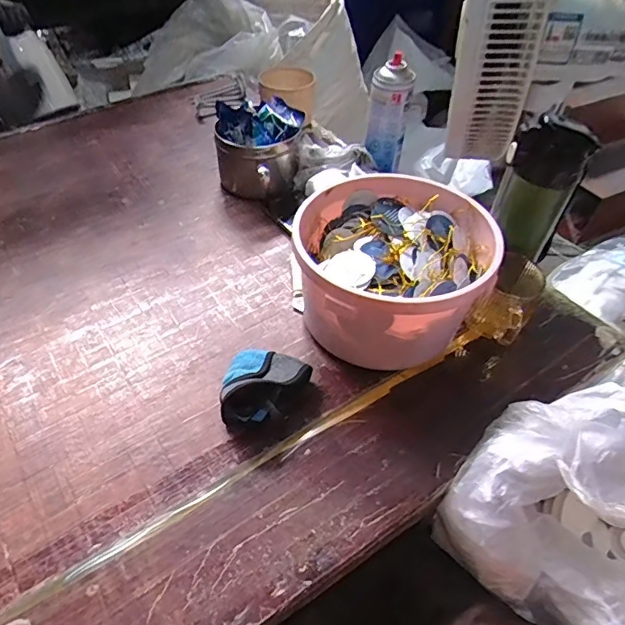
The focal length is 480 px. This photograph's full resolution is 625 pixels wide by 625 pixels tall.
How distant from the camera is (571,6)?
2.217ft

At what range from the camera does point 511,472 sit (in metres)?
0.451

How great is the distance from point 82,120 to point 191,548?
0.899 m

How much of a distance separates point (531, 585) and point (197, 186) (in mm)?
742

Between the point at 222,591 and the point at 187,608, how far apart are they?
0.031 metres

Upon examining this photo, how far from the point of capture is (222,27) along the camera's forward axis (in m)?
1.395

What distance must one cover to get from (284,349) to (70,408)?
250 mm

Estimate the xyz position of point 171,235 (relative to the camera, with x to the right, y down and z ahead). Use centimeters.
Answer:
(-21.6, -11.6, 74.5)

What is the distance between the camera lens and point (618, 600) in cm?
46.3

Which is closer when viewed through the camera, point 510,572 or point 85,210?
point 510,572

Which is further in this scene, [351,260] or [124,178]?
[124,178]

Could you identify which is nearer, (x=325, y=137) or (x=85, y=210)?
(x=85, y=210)

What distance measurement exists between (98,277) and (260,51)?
0.797 m

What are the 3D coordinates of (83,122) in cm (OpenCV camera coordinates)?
(-46.1, -38.0, 99.4)

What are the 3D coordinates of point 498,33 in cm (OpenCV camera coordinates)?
(23.0, -34.3, 62.6)

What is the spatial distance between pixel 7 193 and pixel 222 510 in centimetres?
67.2

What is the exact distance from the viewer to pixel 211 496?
46.4 centimetres

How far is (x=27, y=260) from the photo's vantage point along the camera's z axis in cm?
70.4

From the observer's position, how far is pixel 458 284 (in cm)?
51.9

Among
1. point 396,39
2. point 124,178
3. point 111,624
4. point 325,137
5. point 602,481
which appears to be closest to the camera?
point 111,624

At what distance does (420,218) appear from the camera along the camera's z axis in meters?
0.584

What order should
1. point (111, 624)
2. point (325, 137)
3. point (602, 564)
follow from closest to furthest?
point (111, 624) < point (602, 564) < point (325, 137)

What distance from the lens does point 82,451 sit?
1.616 ft
